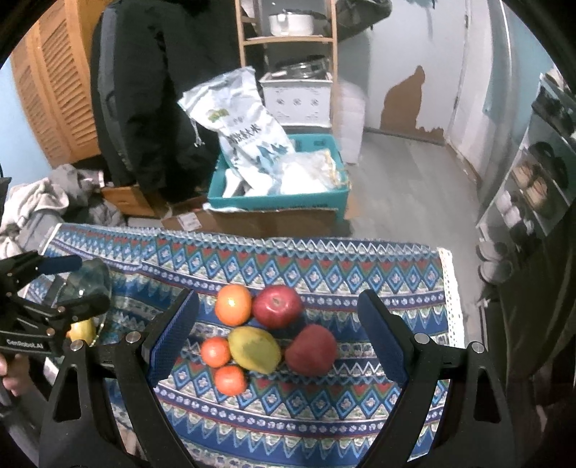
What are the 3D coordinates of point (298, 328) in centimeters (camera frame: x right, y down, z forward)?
(3.1, 14.7, 32.0)

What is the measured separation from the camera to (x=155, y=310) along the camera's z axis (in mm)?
329

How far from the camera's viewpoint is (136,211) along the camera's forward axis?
37.25 inches

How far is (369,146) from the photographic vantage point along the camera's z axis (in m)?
1.265

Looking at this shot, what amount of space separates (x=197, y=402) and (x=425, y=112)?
1.839 meters

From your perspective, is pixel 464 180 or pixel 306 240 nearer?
pixel 306 240

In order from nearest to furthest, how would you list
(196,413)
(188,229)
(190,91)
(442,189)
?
(196,413) < (190,91) < (188,229) < (442,189)

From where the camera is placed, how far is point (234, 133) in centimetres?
50.8

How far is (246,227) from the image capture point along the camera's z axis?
23.83 inches

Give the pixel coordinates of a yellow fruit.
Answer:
(82, 330)

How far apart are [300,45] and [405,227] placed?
896mm

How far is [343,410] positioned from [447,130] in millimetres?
1838

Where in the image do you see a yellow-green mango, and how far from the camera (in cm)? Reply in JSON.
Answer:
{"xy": [255, 349], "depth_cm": 25.4}

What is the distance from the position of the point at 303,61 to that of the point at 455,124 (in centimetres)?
131.0

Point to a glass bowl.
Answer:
(88, 284)

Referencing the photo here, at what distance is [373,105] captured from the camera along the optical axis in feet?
4.041

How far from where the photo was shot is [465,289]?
63.8 cm

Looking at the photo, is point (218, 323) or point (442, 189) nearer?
point (218, 323)

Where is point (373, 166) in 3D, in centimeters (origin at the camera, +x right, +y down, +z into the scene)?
(53.6, -37.2, 113.4)

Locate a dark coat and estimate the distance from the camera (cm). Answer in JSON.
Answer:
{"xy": [151, 90], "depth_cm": 42.8}

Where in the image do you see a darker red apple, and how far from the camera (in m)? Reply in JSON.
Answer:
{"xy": [311, 349], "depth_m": 0.245}

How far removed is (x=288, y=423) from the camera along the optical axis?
221mm
